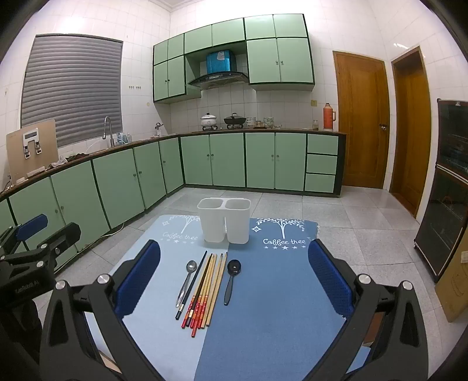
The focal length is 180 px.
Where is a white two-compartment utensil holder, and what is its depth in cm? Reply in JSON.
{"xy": [213, 209], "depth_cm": 49.2}
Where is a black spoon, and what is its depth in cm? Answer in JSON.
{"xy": [234, 265], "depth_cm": 42.9}
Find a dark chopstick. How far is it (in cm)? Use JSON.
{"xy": [184, 300], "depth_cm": 33.2}
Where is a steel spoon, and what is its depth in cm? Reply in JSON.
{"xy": [190, 266], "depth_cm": 43.4}
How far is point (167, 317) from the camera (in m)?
0.286
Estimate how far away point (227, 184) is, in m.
2.369
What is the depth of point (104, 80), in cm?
144.9
